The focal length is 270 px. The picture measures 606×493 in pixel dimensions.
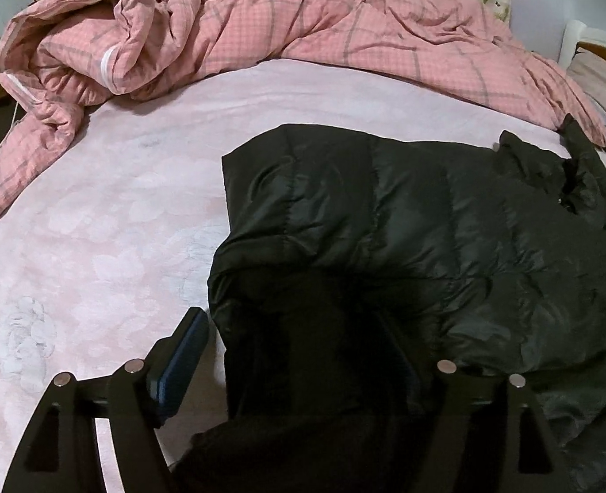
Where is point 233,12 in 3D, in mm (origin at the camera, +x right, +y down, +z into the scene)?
(-109, -395, 320)

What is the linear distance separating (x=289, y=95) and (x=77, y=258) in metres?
0.29

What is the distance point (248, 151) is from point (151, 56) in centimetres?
27.1

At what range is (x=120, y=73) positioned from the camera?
21.0 cm

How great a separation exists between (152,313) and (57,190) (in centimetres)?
21.1

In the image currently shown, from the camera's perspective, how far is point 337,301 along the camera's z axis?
11.3 centimetres

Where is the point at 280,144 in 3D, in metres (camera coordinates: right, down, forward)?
(-0.011, -0.054, 0.137)

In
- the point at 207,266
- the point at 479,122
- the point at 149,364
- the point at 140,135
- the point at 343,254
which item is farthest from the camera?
the point at 479,122

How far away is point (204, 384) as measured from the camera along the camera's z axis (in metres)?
0.10

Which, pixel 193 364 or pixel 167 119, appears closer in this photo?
pixel 193 364

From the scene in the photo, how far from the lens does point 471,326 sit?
113 millimetres

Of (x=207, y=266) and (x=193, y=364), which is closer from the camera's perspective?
(x=193, y=364)

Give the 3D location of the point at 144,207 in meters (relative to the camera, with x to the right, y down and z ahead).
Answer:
(-0.117, -0.028, 0.175)

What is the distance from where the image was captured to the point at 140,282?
0.14 meters

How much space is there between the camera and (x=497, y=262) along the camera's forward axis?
0.422 ft

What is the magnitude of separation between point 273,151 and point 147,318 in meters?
0.11

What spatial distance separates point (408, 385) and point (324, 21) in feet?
1.78

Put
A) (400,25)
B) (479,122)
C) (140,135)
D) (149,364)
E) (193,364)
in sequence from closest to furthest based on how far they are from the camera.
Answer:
1. (149,364)
2. (193,364)
3. (140,135)
4. (479,122)
5. (400,25)

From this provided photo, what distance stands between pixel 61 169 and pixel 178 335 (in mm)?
299

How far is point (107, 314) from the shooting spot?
12.3 cm

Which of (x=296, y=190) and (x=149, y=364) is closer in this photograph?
(x=149, y=364)

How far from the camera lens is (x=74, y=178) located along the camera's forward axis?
0.20m

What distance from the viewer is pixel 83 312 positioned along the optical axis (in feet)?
0.40
